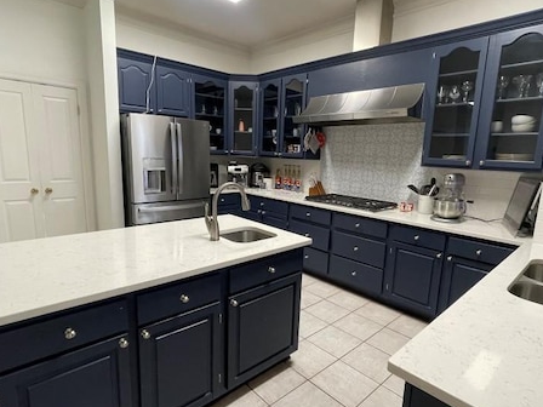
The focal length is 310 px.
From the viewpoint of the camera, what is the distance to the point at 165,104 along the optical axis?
3.85m

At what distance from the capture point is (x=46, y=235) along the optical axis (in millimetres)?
3487

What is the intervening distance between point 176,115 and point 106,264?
2.89 meters

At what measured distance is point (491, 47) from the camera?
240 centimetres

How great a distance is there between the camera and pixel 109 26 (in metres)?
3.16

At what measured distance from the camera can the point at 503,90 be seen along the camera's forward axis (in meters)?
2.41

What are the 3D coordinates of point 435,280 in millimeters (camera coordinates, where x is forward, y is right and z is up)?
(2515, 1357, -636)

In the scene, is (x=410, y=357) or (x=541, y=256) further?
(x=541, y=256)

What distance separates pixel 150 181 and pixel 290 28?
8.45 ft

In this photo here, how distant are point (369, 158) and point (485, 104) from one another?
1.26 meters

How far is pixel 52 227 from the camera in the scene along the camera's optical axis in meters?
3.54

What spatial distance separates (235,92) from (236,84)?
118mm

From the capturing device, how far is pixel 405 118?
2.73 meters

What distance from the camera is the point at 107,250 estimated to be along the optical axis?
167cm

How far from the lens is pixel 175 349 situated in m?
1.47

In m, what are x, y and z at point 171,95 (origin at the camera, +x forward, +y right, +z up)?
(3.88, -1.20, 1.30)

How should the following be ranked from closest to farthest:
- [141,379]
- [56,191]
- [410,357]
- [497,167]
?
[410,357], [141,379], [497,167], [56,191]

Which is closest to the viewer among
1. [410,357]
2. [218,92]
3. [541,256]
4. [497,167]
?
[410,357]

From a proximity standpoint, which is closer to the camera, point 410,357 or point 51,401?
point 410,357

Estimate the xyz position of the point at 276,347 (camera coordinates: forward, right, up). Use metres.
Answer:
(1.98, 0.04, -0.91)

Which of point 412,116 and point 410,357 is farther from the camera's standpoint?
point 412,116

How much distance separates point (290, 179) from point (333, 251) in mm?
1513

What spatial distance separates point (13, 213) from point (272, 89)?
10.6ft
